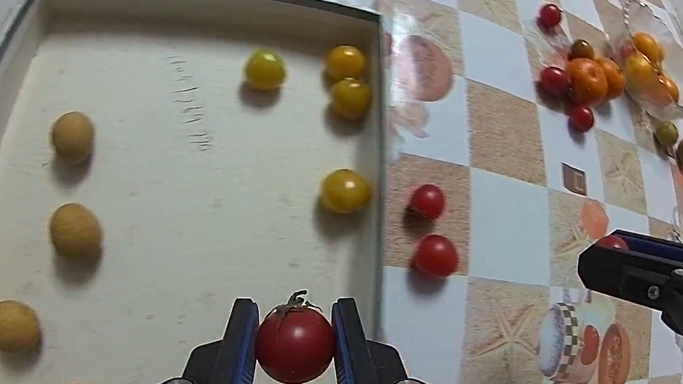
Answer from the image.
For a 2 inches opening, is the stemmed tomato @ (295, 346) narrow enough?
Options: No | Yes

Yes

